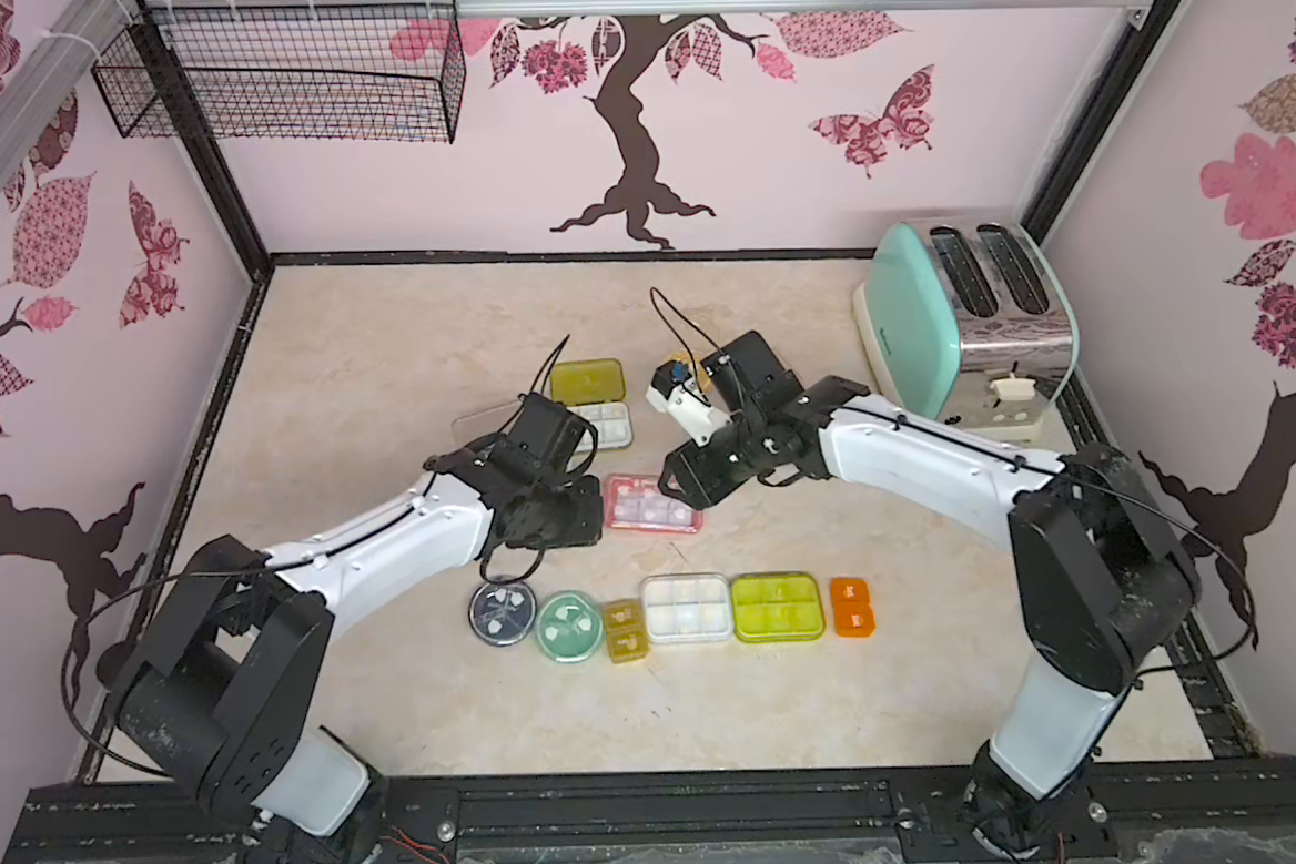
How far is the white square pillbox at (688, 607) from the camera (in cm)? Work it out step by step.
Edge pixels: (645, 607), (732, 607)
Real size ≈ 9.6 cm
Size in pixels = 732 − 645 = 87 px
Focal length ≈ 800 px
Distance = focal length × real size / size in pixels = 800 × 9.6 / 87 = 88.3 cm
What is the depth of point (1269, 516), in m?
0.829
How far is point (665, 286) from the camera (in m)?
1.198
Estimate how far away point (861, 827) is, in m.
0.766
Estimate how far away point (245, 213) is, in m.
1.185
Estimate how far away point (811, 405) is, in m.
0.674
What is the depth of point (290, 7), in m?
0.925
